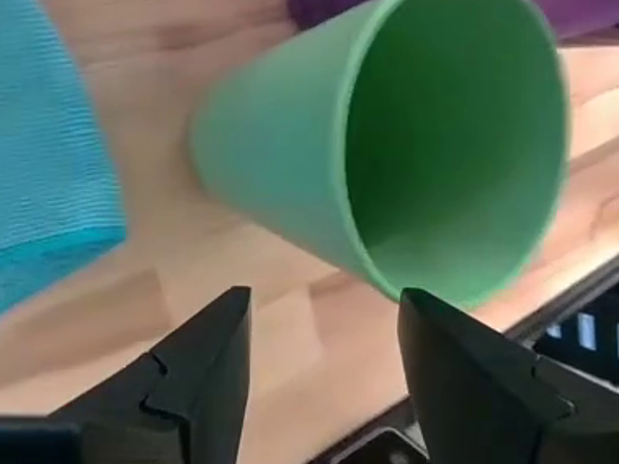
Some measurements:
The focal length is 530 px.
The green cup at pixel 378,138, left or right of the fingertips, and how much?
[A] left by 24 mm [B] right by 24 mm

B

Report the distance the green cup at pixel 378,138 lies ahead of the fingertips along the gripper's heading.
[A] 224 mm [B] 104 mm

B

